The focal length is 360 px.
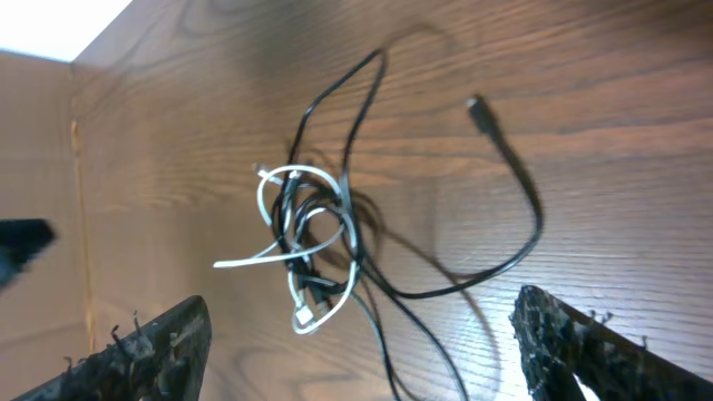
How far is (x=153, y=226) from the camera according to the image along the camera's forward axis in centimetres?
60.6

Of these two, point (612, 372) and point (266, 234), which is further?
point (266, 234)

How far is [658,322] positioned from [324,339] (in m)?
0.273

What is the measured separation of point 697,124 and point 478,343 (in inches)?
7.48

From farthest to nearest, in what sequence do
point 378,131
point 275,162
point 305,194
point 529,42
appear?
1. point 275,162
2. point 305,194
3. point 378,131
4. point 529,42

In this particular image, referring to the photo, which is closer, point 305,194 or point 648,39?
point 648,39

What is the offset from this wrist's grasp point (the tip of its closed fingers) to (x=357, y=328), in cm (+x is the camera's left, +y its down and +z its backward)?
(-0.4, 8.8, -24.8)

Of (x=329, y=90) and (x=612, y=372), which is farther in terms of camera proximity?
(x=329, y=90)

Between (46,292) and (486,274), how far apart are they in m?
0.947

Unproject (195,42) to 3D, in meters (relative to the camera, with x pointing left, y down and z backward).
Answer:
(0.213, -0.211, -0.486)

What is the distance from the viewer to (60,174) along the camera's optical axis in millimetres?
813

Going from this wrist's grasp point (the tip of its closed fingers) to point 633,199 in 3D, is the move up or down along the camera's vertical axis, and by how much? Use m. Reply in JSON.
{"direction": "up", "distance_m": 0.034}

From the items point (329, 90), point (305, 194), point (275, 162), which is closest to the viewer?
point (329, 90)

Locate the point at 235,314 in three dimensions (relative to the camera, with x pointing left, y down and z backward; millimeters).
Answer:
(153, 151, -470)

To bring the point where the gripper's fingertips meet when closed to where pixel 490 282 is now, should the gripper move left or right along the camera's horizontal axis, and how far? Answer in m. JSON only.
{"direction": "right", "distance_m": 0.100}

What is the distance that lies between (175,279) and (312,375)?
307mm

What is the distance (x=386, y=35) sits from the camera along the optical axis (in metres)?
0.302

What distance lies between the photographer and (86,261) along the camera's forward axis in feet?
2.753

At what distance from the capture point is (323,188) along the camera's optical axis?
0.355 m

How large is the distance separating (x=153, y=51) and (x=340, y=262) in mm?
473

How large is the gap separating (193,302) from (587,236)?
0.227 m

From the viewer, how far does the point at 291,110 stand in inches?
14.90

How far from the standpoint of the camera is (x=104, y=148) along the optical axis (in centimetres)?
72.8

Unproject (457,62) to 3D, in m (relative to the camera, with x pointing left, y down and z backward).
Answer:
(-0.077, -0.100, -0.266)

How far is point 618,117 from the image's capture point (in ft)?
0.684

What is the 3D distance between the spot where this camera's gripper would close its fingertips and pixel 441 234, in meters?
0.200

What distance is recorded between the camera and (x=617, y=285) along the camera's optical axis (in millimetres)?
214
